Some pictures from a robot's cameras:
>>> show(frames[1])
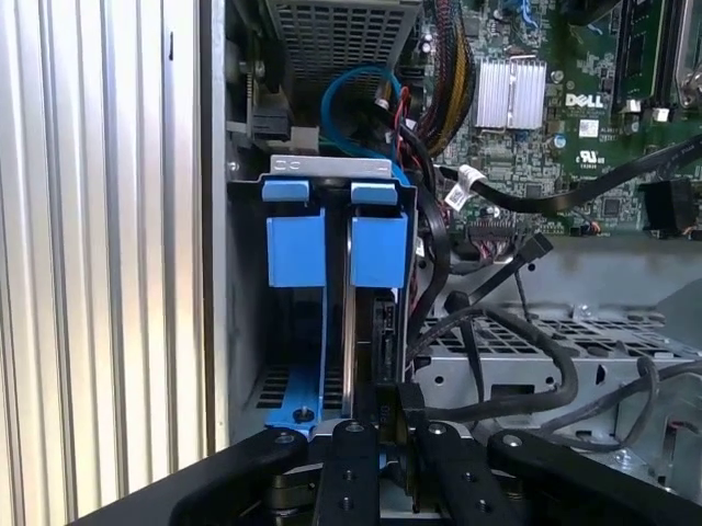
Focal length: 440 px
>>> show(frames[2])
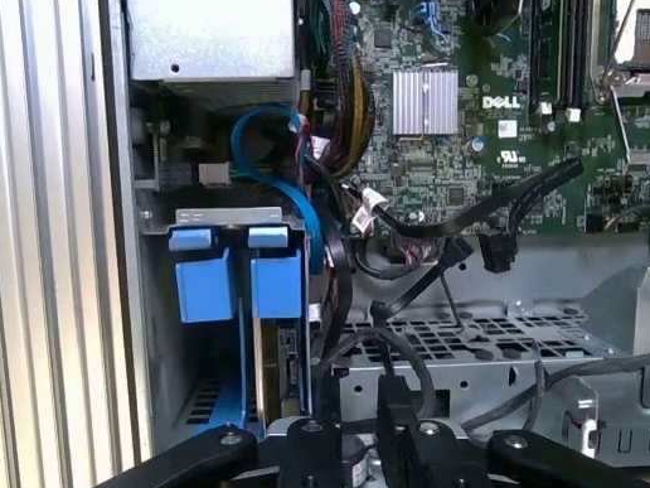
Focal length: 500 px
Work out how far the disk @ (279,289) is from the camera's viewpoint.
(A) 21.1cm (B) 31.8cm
A
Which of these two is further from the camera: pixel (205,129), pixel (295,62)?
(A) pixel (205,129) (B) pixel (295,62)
A
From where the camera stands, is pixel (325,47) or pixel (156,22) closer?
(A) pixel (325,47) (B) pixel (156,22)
B
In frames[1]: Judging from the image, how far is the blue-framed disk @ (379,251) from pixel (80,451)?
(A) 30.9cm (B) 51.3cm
A
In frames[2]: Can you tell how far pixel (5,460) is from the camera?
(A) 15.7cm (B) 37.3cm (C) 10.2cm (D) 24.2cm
B
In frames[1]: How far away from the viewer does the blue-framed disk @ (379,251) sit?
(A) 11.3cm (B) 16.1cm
B
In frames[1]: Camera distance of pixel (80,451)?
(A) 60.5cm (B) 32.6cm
B
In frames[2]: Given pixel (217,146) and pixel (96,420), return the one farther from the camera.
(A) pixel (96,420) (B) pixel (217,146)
A
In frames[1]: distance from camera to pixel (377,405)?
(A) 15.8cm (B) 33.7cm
A
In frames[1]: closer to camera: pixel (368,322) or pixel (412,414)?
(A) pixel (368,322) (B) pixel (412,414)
B
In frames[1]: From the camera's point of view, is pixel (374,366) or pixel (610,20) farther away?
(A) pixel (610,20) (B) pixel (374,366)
A
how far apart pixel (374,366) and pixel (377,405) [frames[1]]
1.8cm
